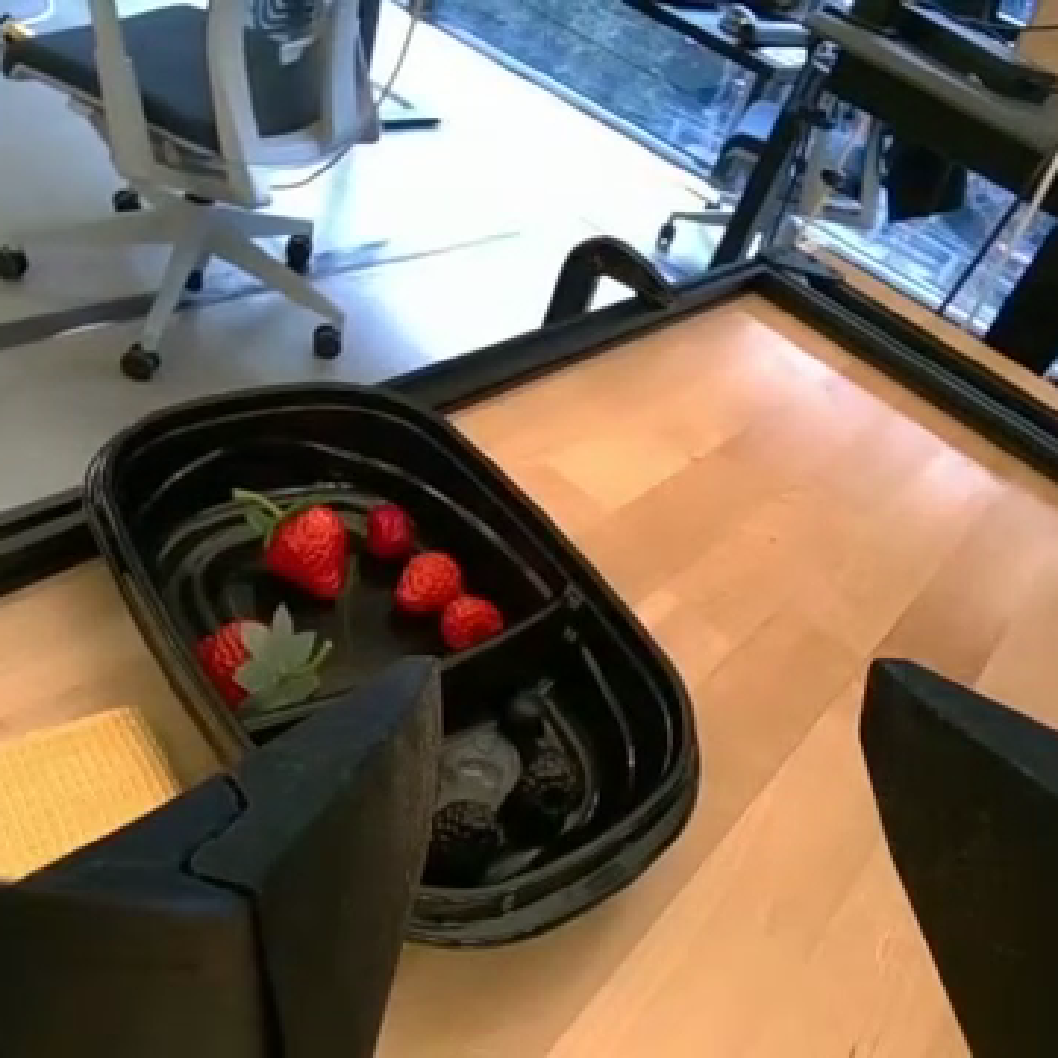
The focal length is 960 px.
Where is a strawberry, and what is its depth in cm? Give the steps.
Pixel: (430, 589)
Edges: (397, 605), (454, 564)
Size in pixels = √((454 − 397)² + (605 − 564)²) = 70 px
Physical size ≈ 2.8 cm
Depth = focal length × physical size ÷ size in pixels = 960 × 2.8 ÷ 70 = 38.4 cm
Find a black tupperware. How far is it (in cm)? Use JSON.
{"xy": [339, 445], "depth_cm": 39.8}
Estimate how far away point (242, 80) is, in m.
1.558
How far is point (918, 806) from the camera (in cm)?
9.0
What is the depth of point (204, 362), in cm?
190.6
